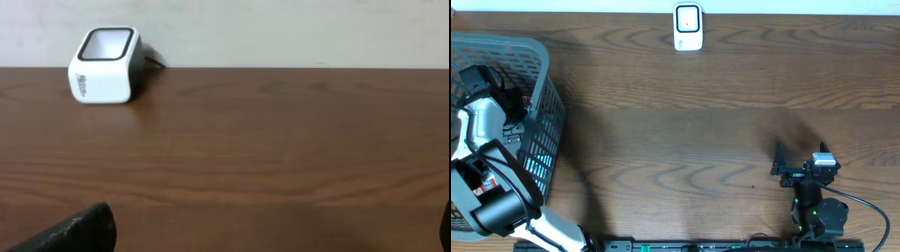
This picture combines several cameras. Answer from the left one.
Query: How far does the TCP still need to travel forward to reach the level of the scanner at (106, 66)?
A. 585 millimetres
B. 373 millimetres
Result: B. 373 millimetres
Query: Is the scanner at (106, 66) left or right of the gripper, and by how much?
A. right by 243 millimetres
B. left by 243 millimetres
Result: B. left by 243 millimetres
